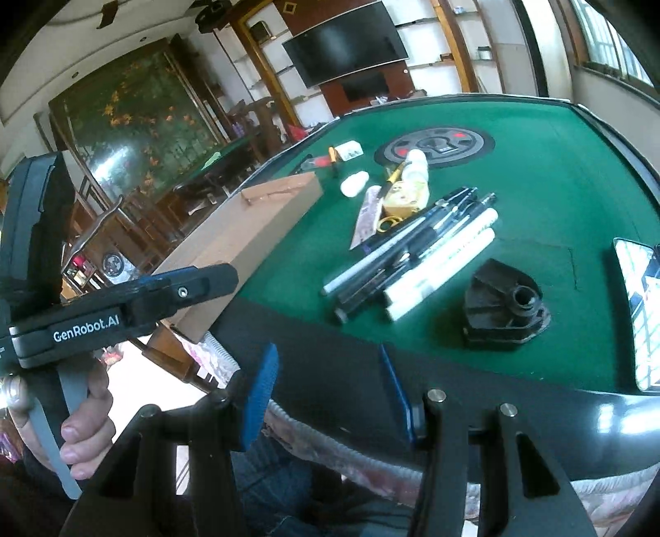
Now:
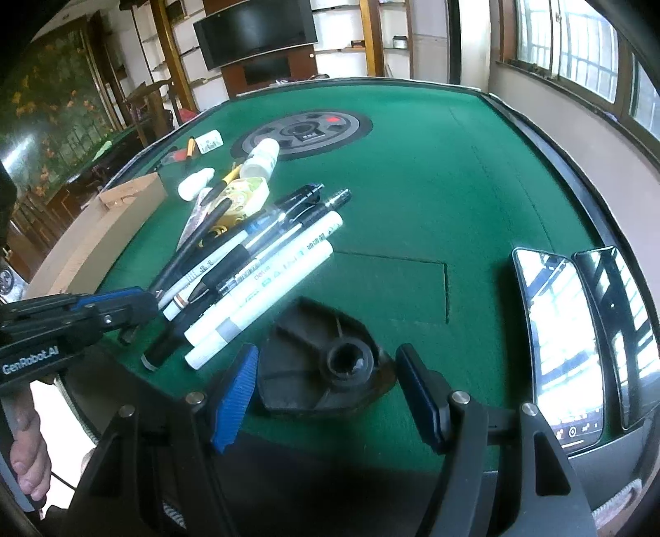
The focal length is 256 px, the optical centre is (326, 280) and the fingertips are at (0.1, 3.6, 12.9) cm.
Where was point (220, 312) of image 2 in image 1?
[419, 274]
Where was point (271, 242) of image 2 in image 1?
[450, 227]
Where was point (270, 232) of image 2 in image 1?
[448, 220]
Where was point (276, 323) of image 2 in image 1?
[474, 276]
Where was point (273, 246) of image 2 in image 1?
[452, 230]
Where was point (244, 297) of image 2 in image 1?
[436, 265]
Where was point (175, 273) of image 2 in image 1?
[365, 248]
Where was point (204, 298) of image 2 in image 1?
[404, 263]
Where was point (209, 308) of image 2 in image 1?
[408, 272]
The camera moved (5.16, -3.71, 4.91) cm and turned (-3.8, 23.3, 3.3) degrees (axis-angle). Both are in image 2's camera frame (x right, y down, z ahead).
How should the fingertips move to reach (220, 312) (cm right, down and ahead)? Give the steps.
Match in image 1: (419, 274)
Lens distortion: too large to triangulate
Depth by eye ≈ 13.9 cm
Right of the camera ≈ -6.2 cm
Down from the camera ≈ 1.8 cm
From the fingertips = (right, down, depth) - fingertips = (-6.2, 1.8, 13.9) - (0.1, 3.6, 12.9) = (-6.3, -1.8, 1.0) cm
If I closed now, would that point be between the fingertips? no
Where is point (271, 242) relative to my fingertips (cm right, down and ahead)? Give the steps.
Match in image 1: (450, 227)
Lens distortion: too large to triangulate
Depth by eye ≈ 16.3 cm
Right of the camera = (x - centre x) · depth / focal length = (271 - 326) · 16.3 / 256 = -3.5 cm
Down from the camera = (y - centre y) · depth / focal length = (242 - 280) · 16.3 / 256 = -2.4 cm
From the fingertips = (right, down, depth) - fingertips = (-3.5, -2.4, 16.3) - (0.1, 3.6, 12.9) = (-3.6, -6.0, 3.4) cm
If I closed now, would that point be between the fingertips? no
